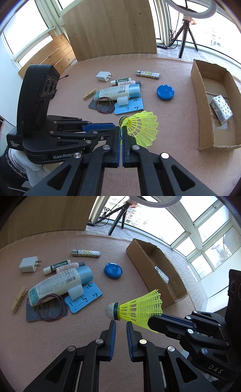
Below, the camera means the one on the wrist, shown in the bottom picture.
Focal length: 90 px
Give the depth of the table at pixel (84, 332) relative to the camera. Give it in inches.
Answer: I'd estimate 6.0in.
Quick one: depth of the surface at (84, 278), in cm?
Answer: I'd say 17.2cm.
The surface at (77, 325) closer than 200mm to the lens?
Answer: Yes
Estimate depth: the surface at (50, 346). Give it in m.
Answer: Estimated at 0.110m.
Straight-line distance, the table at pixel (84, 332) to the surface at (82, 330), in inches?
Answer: I get 0.2in.
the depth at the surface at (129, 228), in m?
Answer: Somewhere near 0.485m.
